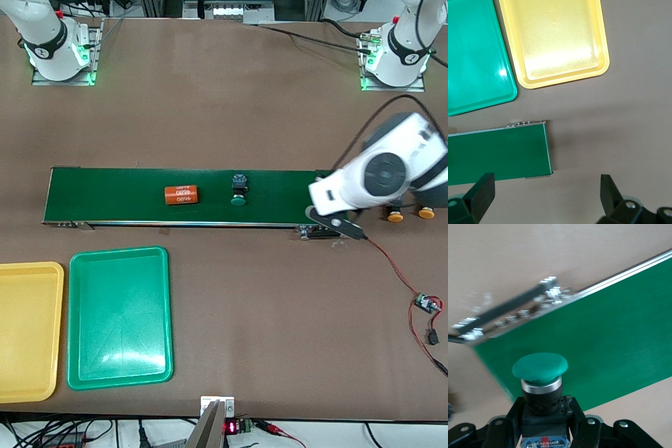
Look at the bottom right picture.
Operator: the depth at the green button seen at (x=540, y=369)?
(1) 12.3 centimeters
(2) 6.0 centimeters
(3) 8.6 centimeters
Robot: 1
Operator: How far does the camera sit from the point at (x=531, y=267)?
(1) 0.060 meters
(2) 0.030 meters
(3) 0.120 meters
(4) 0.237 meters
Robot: 4
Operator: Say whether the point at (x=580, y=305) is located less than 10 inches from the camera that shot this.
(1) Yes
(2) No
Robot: 1
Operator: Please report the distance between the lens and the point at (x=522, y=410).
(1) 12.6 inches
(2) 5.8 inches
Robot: 2
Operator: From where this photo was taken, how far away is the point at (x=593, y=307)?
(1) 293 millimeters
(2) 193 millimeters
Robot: 2
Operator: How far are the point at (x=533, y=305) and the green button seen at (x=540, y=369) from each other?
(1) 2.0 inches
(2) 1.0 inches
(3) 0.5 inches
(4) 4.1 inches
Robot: 4
